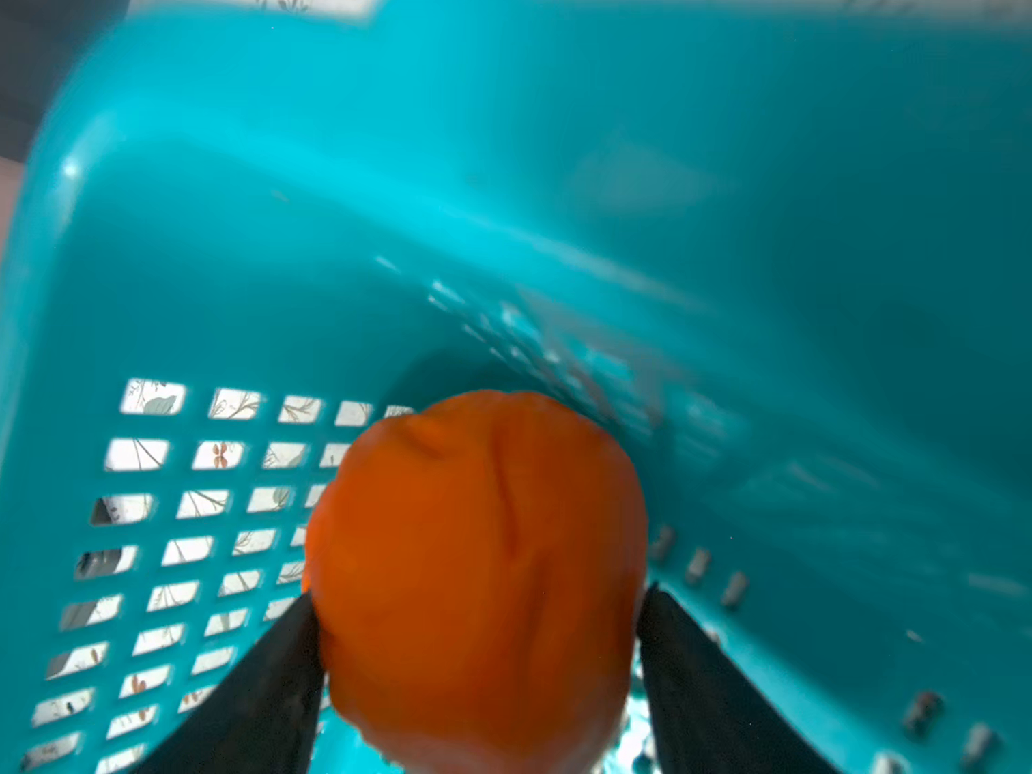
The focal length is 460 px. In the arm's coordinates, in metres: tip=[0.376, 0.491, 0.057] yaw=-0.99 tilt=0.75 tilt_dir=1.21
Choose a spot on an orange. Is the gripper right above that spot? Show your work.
Orange: at (478, 523)
Spot straight below the gripper: (492, 618)
Gap right in the image ≈ 0.008 m, ignoring height (the point only appears left of the landing spot because of the viewpoint)
Gap up in the image ≈ 0.023 m
Image right, in the arm's axes = (cos(yaw), sin(yaw)) = (cos(-0.99), sin(-0.99)) = (0.549, -0.836)
Image up, in the arm's axes = (-sin(yaw), cos(yaw)) = (0.836, 0.549)
Move = gap right × image right + gap up × image up = 0.008 × (0.549, -0.836) + 0.023 × (0.836, 0.549) = (0.024, 0.006) m
Goal = tip + move = (0.376, 0.491) + (0.024, 0.006) = (0.400, 0.497) m
Length of the move = √(0.024² + 0.006²) = 0.025 m
Lined up (within 0.02 m)? 0.025 ≥ 0.02, so no
